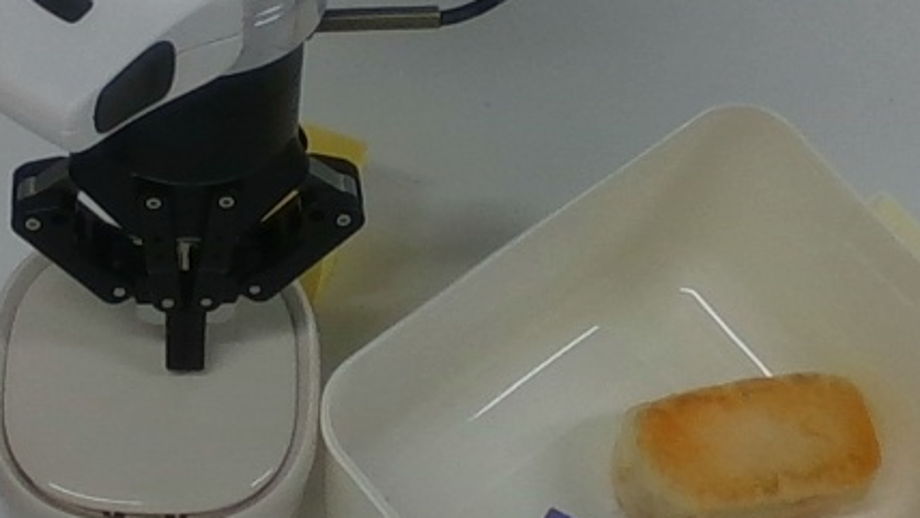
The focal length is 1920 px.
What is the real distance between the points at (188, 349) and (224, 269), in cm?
5.4
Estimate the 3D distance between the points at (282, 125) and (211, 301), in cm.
10.3
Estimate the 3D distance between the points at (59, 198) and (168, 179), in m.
0.066
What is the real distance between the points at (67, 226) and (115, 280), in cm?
3.3
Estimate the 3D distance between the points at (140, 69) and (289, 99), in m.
0.084
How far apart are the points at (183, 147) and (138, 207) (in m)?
0.051
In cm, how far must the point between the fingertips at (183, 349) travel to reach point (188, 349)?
1.8
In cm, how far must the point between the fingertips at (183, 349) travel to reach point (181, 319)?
2.7
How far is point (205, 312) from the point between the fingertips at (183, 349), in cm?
3.2
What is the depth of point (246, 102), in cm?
61.1
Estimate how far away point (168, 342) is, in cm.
73.3
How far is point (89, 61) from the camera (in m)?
0.552
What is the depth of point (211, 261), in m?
0.691
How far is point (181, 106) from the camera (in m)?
0.606
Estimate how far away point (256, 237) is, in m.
0.719
